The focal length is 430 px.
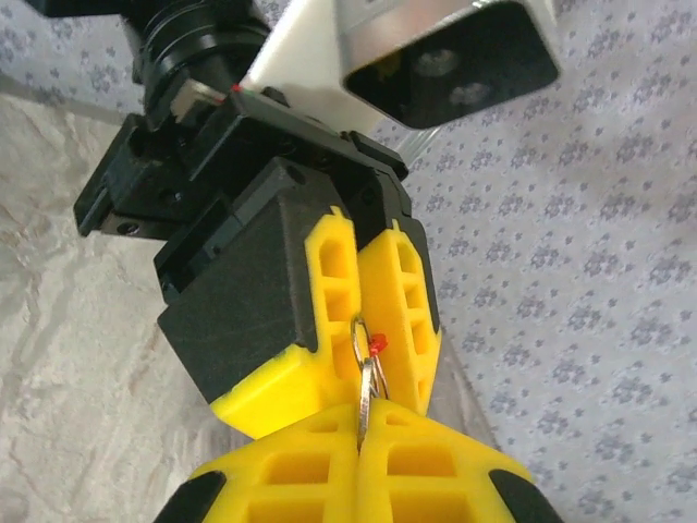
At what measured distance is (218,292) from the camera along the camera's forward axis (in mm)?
108

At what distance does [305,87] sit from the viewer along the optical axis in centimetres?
12.3

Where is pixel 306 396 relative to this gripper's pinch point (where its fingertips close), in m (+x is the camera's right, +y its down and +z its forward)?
(-0.011, -0.006, 0.001)

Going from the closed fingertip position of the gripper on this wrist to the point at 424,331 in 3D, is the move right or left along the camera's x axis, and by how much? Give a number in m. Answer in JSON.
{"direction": "right", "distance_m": 0.022}

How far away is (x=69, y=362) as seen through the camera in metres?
0.412

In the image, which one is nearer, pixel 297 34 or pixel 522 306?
pixel 297 34

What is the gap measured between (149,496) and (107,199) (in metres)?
0.375

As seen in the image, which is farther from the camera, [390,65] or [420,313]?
[420,313]

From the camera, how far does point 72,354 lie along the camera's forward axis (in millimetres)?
417

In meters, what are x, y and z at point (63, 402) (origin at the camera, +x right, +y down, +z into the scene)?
(-0.265, 0.130, 0.389)

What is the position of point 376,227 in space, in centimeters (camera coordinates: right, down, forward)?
(0.8, -1.1, 13.1)

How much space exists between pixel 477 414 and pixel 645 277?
341 millimetres

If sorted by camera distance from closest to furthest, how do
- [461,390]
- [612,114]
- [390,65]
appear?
1. [390,65]
2. [612,114]
3. [461,390]

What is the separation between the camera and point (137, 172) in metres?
0.103

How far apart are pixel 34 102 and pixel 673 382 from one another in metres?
0.935

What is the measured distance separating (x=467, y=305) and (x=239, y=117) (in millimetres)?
763

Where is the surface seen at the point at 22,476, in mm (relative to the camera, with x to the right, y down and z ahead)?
(-267, 175, 344)

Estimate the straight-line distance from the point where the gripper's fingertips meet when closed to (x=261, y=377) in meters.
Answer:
0.023

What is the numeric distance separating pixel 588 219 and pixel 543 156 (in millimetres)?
139

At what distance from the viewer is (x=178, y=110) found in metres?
0.102

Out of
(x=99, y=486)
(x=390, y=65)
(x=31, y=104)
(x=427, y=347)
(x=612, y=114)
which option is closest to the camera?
(x=390, y=65)

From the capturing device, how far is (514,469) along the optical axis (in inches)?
2.48

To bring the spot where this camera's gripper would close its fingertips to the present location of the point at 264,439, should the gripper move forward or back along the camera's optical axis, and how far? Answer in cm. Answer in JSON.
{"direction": "back", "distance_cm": 1.9}

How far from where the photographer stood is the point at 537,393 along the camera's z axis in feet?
2.262

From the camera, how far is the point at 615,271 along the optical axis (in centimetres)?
62.4

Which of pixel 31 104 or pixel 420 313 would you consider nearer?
pixel 420 313

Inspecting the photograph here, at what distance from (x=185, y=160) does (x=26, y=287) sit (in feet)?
1.428
